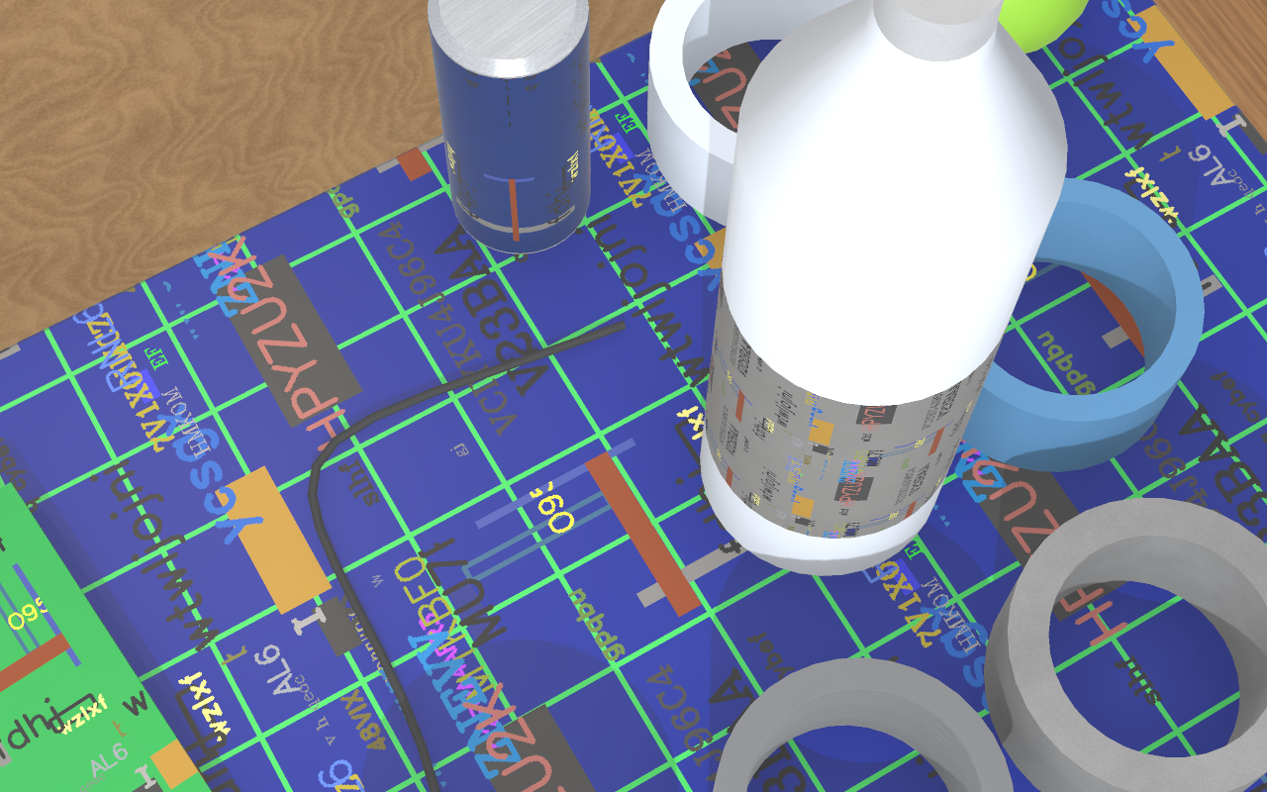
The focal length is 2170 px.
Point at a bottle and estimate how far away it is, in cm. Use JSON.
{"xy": [870, 271], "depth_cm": 55.7}
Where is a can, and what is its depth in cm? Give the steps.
Location: (515, 117)
Edge pixels: (442, 127), (589, 126)
Size in the image = sqrt((589 - 442)**2 + (127 - 126)**2) = 147 px
True size ~ 5.1 cm
Distance from the camera = focal length * true size / size in the image = 2170 * 5.1 / 147 = 75.3 cm
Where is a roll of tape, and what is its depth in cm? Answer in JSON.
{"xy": [1159, 558], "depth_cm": 74.9}
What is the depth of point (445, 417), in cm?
79.4
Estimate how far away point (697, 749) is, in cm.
74.7
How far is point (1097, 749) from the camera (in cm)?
70.0
